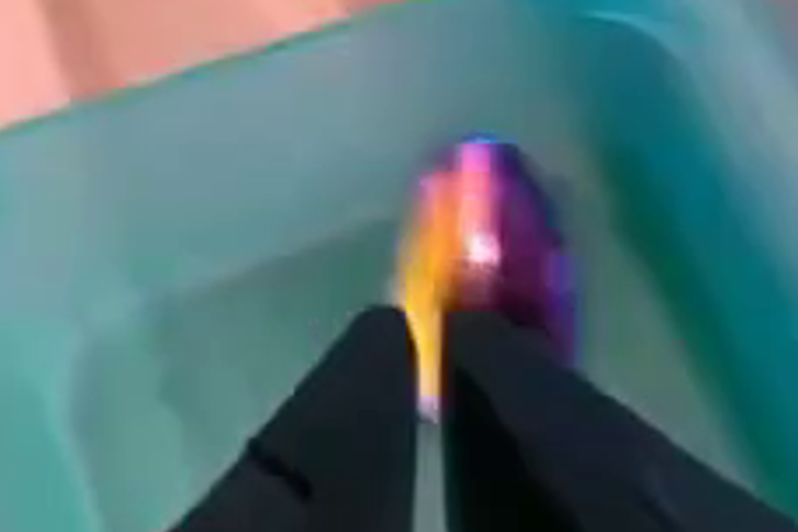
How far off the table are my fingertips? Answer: about 0.102 metres
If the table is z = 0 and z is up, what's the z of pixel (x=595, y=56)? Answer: about 0.045 metres
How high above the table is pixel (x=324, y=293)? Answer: about 0.000 metres
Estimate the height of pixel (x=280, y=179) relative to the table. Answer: about 0.043 metres
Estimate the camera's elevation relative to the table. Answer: about 0.209 metres
